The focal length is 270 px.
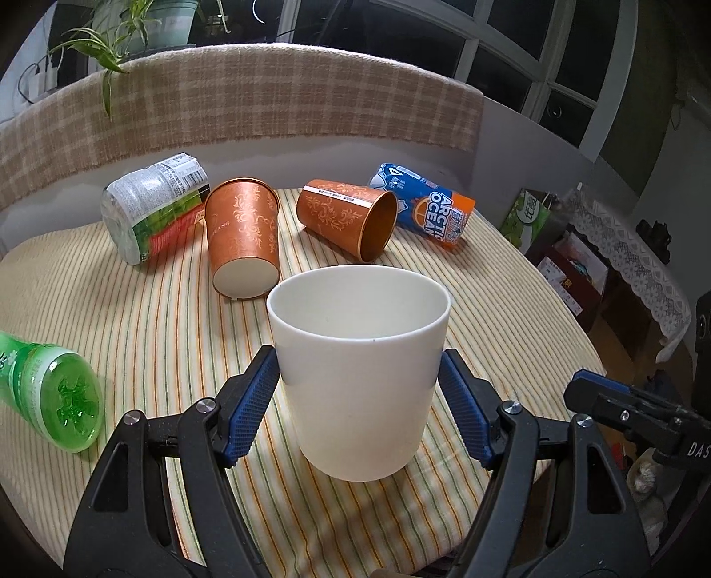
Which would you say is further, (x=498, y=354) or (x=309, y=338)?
(x=498, y=354)

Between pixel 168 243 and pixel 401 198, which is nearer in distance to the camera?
pixel 168 243

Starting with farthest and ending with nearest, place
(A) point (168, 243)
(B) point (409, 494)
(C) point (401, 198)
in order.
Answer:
(C) point (401, 198)
(A) point (168, 243)
(B) point (409, 494)

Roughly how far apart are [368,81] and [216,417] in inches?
15.92

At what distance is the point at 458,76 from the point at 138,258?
4.957 ft

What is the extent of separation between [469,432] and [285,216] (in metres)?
0.283

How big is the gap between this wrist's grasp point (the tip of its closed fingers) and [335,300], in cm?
2.8

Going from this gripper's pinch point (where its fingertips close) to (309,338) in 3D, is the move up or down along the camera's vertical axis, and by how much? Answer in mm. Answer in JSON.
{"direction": "up", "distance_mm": 17}

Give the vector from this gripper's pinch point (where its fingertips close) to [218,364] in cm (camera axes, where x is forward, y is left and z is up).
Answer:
(3.4, 9.4, -2.2)

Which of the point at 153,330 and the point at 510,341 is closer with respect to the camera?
the point at 153,330

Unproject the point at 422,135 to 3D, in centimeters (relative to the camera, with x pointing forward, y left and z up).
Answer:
(40.6, -11.2, 24.7)

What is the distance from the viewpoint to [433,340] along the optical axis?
90 millimetres

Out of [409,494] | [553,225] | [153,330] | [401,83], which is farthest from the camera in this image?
[553,225]

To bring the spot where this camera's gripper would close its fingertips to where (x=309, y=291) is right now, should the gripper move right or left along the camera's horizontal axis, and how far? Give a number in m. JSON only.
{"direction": "left", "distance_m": 0.022}

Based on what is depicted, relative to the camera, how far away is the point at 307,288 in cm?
13.0

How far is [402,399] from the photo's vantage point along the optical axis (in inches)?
3.63

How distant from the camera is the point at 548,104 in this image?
1.200 metres

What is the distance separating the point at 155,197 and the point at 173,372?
0.461ft

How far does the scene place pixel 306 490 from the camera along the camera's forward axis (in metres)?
0.121

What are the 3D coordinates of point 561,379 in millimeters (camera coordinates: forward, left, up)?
(209, -212, -101)

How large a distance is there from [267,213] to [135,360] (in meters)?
0.156

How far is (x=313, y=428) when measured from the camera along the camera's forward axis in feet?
0.333

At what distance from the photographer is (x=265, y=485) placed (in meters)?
0.118

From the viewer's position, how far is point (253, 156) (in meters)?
0.331

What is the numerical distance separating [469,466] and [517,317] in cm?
17.5

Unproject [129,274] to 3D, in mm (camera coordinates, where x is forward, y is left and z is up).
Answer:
(192, 215, 7)

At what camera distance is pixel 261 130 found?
0.306 metres
